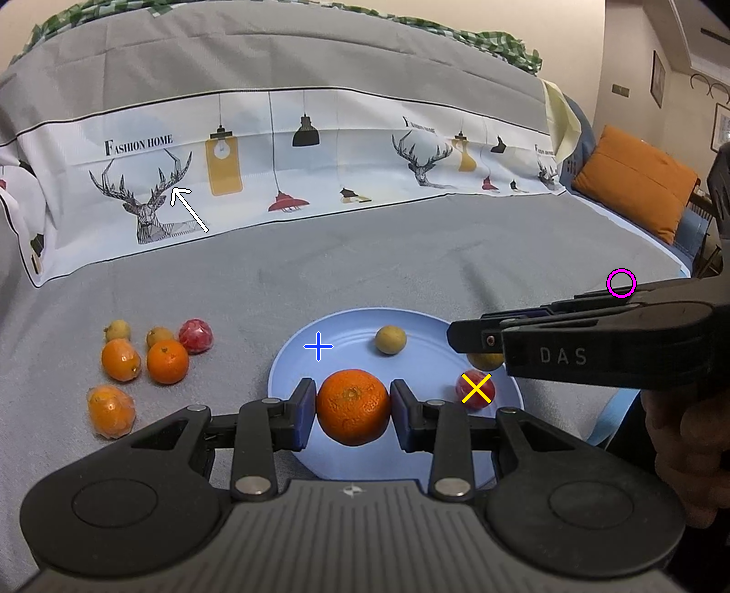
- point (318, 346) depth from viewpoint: 29.6 cm.
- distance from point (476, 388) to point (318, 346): 13.8 cm.
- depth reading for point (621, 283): 51.0 cm.
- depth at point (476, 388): 24.9 cm.
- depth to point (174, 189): 51.4 cm.
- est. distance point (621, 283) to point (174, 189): 84.9 cm.
